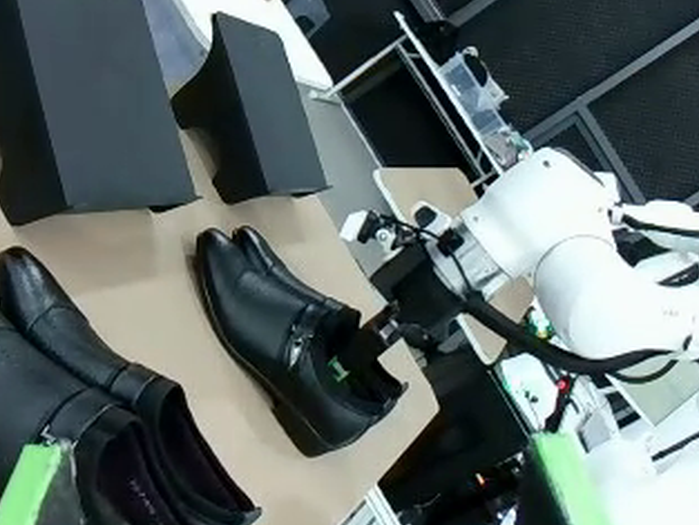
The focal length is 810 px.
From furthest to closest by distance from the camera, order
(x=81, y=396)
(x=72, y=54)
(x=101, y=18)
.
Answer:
(x=101, y=18) → (x=72, y=54) → (x=81, y=396)

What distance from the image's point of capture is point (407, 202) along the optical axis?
2.17 m

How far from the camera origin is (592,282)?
2.304 feet

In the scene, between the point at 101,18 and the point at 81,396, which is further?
the point at 101,18

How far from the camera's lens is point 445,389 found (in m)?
2.10

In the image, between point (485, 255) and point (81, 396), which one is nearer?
point (81, 396)

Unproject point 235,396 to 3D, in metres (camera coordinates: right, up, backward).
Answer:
(-0.112, -0.133, -0.789)

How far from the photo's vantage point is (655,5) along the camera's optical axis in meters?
4.02

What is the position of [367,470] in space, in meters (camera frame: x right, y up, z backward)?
(0.022, -0.244, -0.933)

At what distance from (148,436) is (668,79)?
4.14 metres

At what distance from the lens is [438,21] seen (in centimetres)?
449.2

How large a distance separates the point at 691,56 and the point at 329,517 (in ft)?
12.81

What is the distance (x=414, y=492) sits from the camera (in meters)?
2.18

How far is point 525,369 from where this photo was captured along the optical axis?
2129 mm

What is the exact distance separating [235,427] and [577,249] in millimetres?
363

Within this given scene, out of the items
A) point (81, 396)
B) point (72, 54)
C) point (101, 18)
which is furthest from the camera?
point (101, 18)

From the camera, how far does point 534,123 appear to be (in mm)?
4373

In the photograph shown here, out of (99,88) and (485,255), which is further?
(485,255)

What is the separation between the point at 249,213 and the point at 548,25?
3.67 metres

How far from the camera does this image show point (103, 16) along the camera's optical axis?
734mm

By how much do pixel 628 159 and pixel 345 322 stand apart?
3708 millimetres

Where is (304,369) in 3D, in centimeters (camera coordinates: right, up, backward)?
(-4.4, -10.8, -80.7)

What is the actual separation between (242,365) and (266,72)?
437mm
